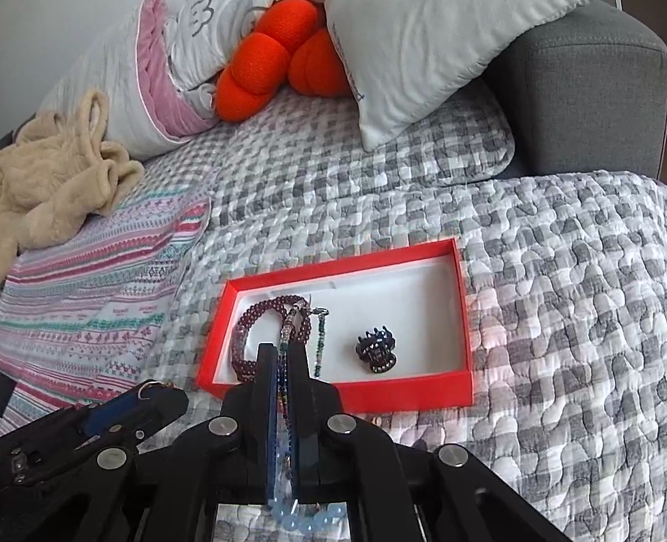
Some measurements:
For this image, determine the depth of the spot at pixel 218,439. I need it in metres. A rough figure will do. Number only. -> 0.07
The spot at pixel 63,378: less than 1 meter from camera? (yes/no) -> yes
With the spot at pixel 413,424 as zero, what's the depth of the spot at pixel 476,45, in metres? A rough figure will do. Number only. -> 0.07
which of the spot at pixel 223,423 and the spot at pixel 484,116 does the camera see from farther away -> spot at pixel 484,116
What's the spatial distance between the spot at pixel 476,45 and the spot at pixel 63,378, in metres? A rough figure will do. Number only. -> 0.74
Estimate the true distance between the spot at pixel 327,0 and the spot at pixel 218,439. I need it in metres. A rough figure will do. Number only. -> 0.65
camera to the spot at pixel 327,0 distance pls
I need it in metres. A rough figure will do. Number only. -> 0.49
